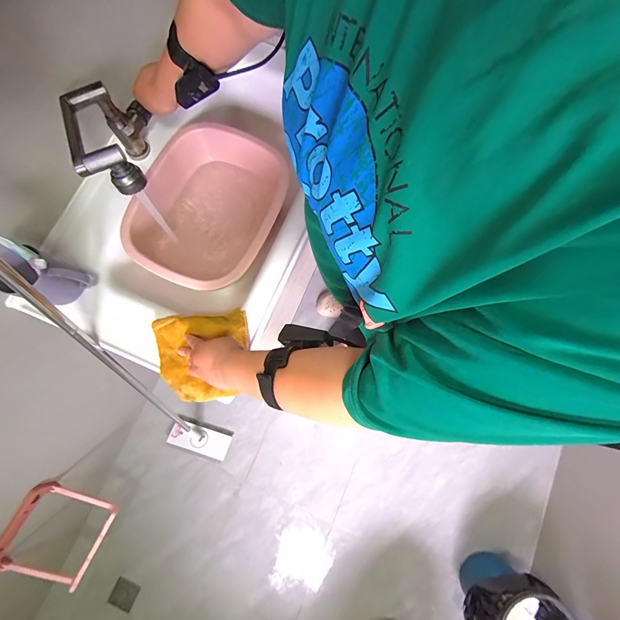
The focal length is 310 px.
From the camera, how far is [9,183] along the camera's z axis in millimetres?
516

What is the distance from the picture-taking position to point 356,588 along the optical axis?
1185 millimetres

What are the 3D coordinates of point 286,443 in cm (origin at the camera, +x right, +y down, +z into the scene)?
(-10.1, 56.0, 130.3)

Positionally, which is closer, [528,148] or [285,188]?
[528,148]

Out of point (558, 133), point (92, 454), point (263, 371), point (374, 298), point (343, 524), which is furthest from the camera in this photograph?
point (343, 524)

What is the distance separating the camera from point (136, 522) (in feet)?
4.088

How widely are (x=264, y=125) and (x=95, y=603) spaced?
5.663 feet

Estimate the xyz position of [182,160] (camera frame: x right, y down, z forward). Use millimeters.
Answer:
(-292, -341, 706)

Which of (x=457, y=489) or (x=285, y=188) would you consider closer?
(x=285, y=188)

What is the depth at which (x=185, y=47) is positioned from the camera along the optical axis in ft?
1.375

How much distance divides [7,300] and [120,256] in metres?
0.210

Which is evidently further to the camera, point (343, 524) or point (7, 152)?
point (343, 524)

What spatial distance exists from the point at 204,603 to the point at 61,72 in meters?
1.621

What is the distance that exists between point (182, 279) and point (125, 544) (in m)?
1.273

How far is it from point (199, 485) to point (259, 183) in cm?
118.0

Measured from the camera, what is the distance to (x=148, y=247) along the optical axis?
703 millimetres

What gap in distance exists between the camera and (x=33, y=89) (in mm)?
486

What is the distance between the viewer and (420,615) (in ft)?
3.733

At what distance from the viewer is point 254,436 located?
1302 mm

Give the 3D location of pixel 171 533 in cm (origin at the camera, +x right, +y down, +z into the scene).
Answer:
(-54.9, 88.4, 122.7)

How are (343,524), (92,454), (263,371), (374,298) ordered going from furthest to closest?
(343,524), (92,454), (263,371), (374,298)

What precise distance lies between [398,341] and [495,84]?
157 millimetres

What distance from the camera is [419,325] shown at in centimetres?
20.6
